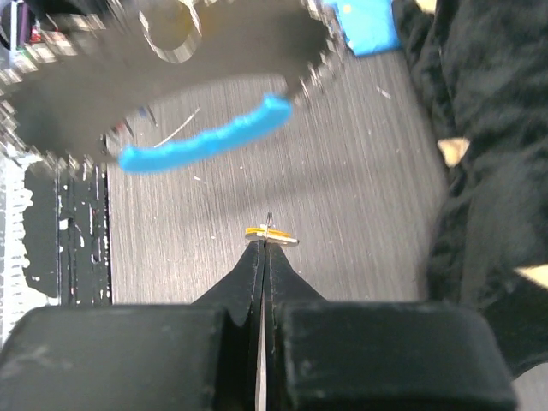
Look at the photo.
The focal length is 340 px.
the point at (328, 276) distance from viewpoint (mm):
400
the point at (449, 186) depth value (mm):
418
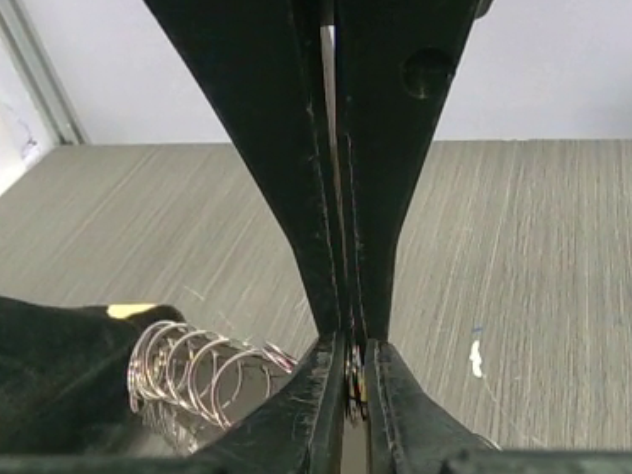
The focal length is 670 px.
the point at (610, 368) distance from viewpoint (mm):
396
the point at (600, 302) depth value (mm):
442
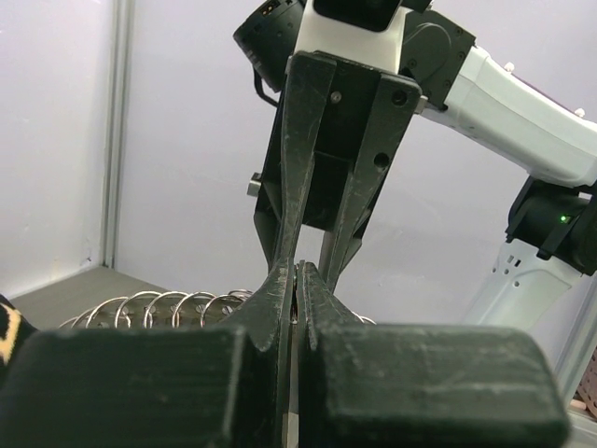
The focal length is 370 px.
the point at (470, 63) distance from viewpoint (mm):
273
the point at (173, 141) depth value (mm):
814
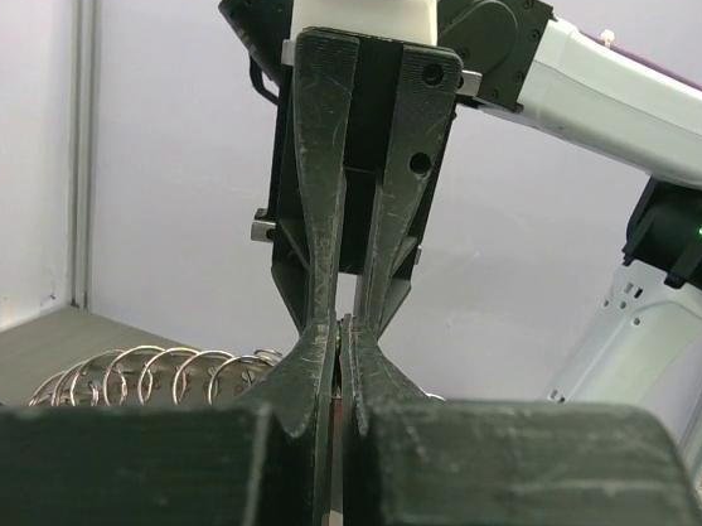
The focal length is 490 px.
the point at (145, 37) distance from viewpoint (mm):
764
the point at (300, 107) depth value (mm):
177
